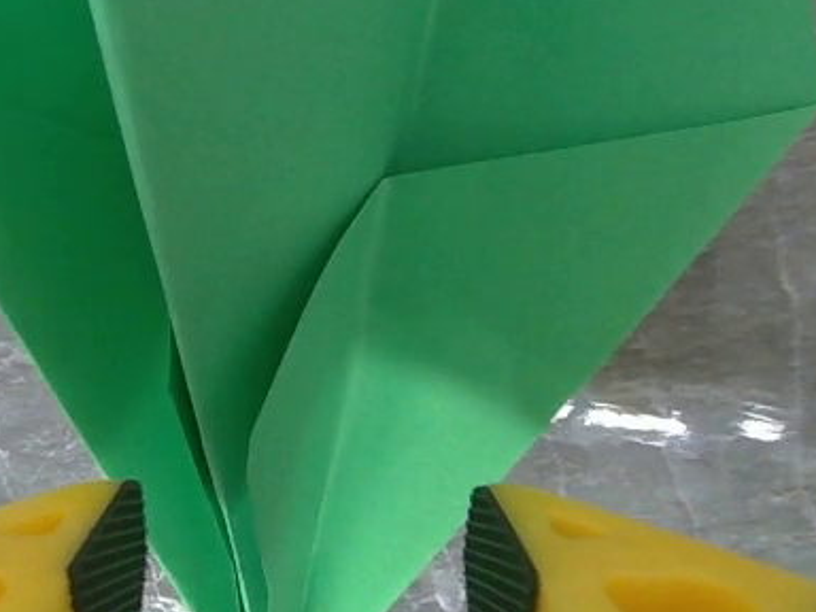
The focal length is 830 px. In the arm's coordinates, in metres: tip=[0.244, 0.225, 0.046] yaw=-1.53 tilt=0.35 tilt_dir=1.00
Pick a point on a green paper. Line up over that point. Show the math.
Green paper: pixel (326, 54)
Where the gripper would land: (355, 417)
Offset right in the picture ≈ -0.001 m
Offset up in the picture ≈ 0.051 m
Picture right, in the arm's axes = (cos(yaw), sin(yaw)) = (cos(-1.53), sin(-1.53)) = (0.041, -0.999)
Picture up, in the arm's axes = (-sin(yaw), cos(yaw)) = (0.999, 0.041)
Move = offset right × picture right + offset up × picture up = -0.001 × (0.041, -0.999) + 0.051 × (0.999, 0.041) = (0.051, 0.003) m
New position = tip + move = (0.244, 0.225) + (0.051, 0.003) = (0.295, 0.228) m
Length of the move = √(0.051² + 0.003²) = 0.051 m
Lined up before the move (within 0.02 m)? 0.051 ≥ 0.02, so no
